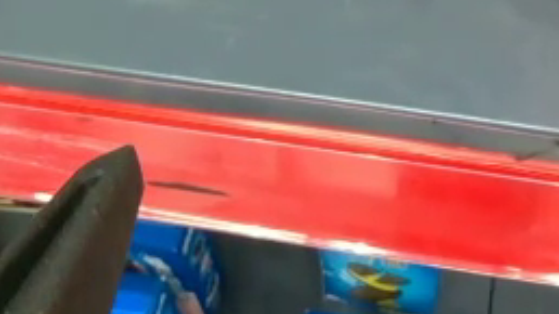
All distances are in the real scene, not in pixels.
est. distance pixel (505, 44) to pixel (482, 243) = 6.9 centimeters.
lens-to-pixel (362, 100) distance = 22.6 centimeters.
3D dist pixel (256, 61) to pixel (362, 100) = 3.9 centimeters.
camera-nearest of pixel (482, 243) and pixel (92, 37) = Pixel (482, 243).
